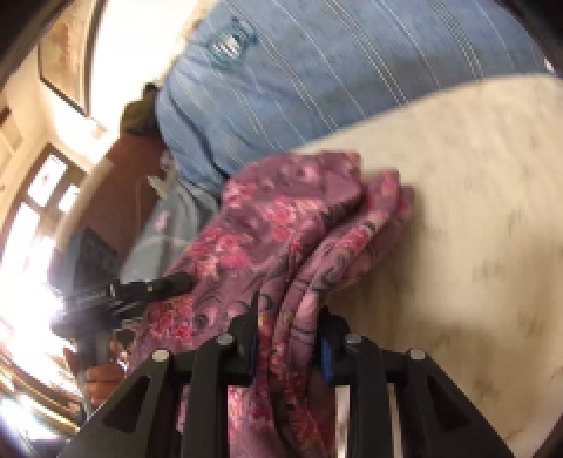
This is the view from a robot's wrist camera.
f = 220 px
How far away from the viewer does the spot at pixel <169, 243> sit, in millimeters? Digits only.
533
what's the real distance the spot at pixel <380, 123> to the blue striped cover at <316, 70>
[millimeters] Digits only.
147
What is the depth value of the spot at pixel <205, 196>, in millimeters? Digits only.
582
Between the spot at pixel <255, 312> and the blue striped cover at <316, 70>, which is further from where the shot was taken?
blue striped cover at <316, 70>
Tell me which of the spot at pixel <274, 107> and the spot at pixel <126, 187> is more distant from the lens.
spot at pixel <126, 187>
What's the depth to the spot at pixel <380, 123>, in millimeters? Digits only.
250
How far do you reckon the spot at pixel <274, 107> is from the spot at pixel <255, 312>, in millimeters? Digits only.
407
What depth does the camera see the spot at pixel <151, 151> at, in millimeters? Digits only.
695
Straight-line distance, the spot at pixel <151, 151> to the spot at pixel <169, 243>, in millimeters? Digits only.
451
